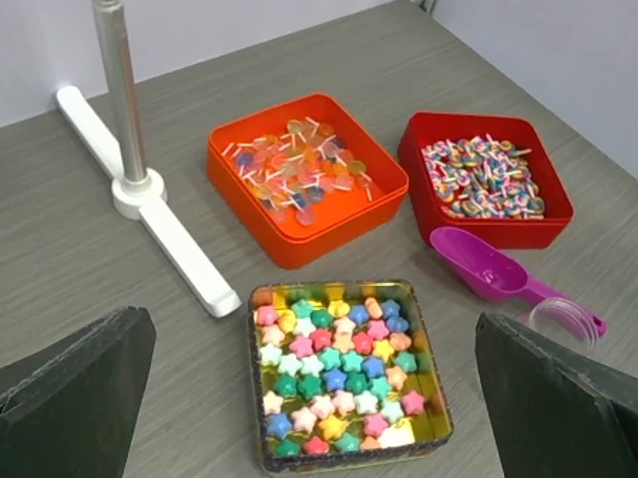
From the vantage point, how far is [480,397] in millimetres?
578

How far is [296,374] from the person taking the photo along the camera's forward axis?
0.544 meters

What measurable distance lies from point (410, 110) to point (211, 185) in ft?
1.099

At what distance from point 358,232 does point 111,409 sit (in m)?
0.551

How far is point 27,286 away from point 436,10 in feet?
2.810

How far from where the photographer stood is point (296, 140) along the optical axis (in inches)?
28.76

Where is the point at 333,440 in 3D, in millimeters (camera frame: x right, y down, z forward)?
(14, 186, 513)

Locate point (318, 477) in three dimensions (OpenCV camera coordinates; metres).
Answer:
(-0.001, 0.217, 0.502)

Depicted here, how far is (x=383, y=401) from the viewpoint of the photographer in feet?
1.768

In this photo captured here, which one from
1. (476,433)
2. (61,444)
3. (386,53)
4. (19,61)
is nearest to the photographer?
(61,444)

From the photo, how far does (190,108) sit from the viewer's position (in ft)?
2.466

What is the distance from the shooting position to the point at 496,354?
0.129 metres

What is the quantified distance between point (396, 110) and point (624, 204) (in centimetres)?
35.7

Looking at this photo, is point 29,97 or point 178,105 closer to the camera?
point 29,97

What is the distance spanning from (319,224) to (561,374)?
0.579 meters

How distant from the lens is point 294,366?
541 millimetres

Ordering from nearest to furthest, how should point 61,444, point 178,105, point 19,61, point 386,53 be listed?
point 61,444 → point 19,61 → point 178,105 → point 386,53

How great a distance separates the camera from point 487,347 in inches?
5.38

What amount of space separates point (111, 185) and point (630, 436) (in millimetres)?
649

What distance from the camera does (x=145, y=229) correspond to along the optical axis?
0.624m

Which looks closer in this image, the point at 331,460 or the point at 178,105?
the point at 331,460

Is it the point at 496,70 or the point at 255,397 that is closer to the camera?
the point at 255,397

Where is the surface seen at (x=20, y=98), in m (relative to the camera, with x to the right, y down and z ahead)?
(-0.356, -0.167, 0.668)
